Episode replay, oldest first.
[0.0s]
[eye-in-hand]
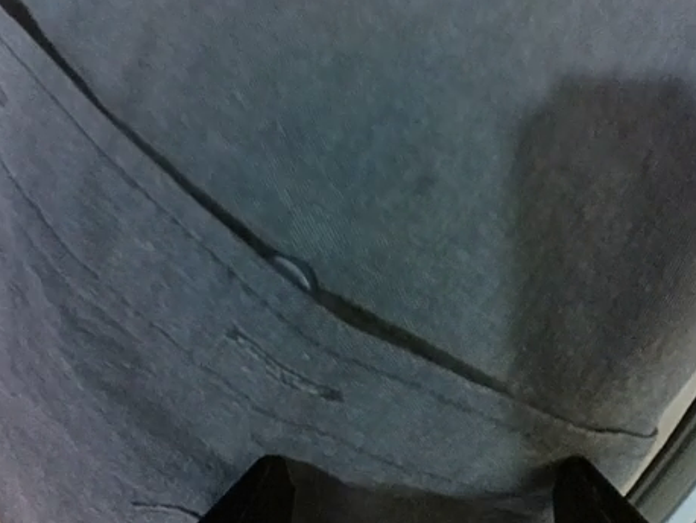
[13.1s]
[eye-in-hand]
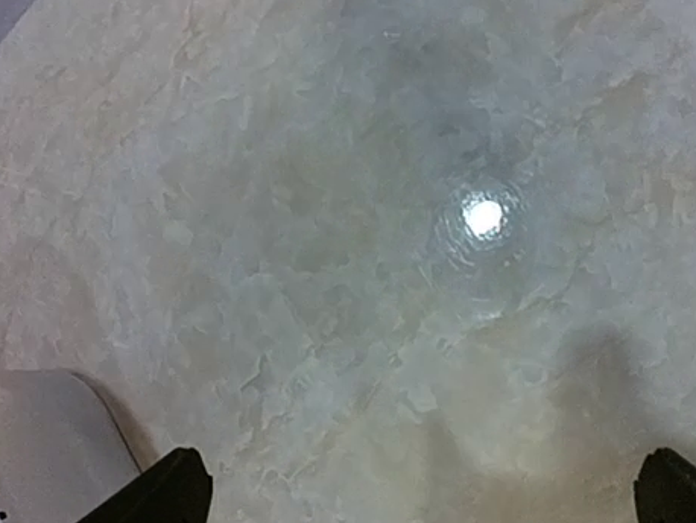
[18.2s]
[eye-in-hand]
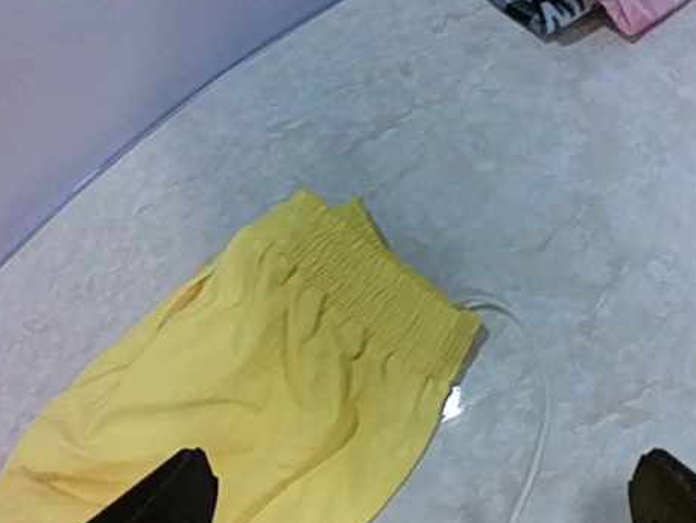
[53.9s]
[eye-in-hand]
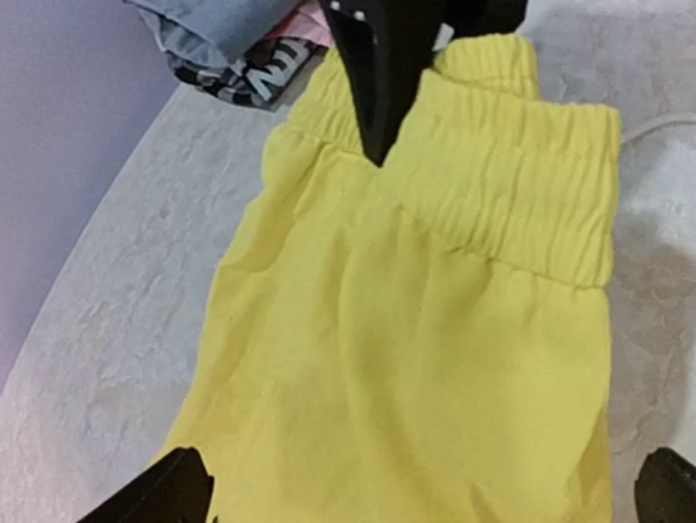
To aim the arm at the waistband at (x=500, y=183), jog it 2cm to the right and 4cm up.
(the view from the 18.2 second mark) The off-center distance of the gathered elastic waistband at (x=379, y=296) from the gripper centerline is 3cm to the left.
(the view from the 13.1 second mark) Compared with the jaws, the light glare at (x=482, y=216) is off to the right.
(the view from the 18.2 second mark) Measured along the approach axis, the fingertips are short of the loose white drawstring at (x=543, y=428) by 18cm.
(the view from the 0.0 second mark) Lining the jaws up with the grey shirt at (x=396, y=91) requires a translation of 0cm to the left and 7cm up.
